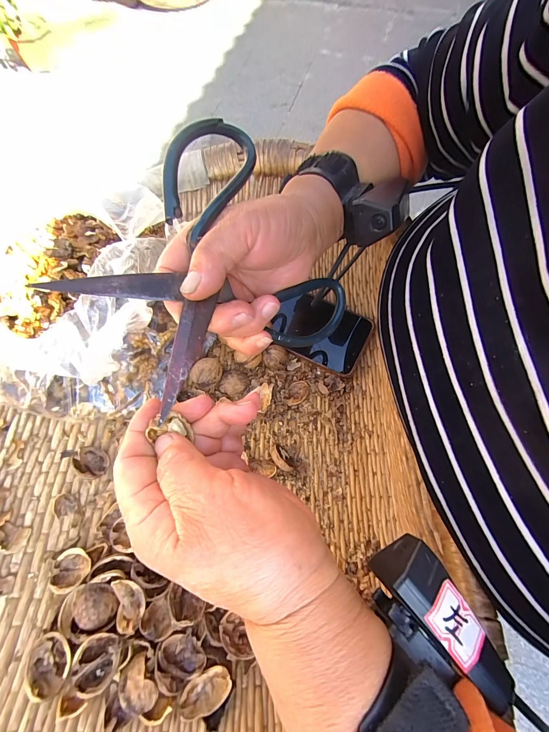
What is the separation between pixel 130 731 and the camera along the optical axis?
8.12 inches

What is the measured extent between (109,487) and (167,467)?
19.1 cm

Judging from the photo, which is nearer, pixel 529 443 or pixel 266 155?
pixel 529 443

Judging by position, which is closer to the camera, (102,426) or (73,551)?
(73,551)

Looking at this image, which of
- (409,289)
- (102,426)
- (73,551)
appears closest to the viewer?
(409,289)

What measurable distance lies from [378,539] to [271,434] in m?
0.142

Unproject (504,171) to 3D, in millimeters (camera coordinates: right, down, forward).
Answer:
(118, -100, 157)

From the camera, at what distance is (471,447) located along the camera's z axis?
0.168m

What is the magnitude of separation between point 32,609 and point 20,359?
0.657 feet

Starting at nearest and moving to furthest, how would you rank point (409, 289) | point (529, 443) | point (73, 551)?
point (529, 443)
point (409, 289)
point (73, 551)

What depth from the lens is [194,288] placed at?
17.6 centimetres

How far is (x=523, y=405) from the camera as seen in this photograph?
0.147 m

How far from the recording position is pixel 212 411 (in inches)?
7.26

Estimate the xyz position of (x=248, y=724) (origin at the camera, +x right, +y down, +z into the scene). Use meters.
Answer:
(-0.018, 0.247, 0.210)

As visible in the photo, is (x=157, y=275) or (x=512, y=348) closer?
(x=512, y=348)

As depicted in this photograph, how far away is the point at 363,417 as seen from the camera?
34.4 cm

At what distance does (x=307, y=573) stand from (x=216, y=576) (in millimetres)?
36

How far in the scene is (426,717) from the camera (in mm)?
105

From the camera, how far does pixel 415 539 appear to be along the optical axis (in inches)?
6.39

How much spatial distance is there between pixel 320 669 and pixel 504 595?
0.115 m

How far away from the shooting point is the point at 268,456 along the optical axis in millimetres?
325

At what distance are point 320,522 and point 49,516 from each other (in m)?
0.249

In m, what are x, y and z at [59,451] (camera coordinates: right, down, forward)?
(-0.210, 0.083, 0.298)
